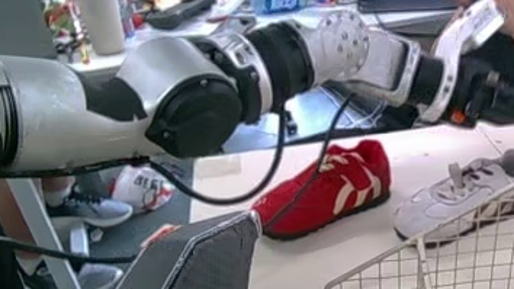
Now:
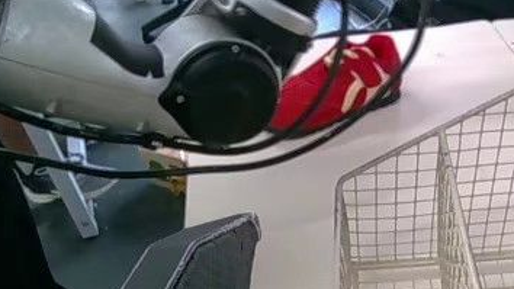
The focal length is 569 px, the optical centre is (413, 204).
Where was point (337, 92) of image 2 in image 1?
[328, 196]
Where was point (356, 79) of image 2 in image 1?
[346, 182]
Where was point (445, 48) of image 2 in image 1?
[432, 148]
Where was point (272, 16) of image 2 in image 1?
moved
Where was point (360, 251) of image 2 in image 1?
out of view
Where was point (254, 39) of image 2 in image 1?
moved
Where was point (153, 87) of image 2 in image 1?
moved
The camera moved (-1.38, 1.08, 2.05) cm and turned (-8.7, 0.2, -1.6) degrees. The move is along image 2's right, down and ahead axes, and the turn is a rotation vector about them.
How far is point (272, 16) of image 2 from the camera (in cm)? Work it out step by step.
Match in image 1: it moved, so can't triangulate
Estimated depth ≈ 32.4 cm
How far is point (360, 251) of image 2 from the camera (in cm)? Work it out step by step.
Match in image 1: out of view, so can't triangulate
Estimated depth ≈ 45.6 cm
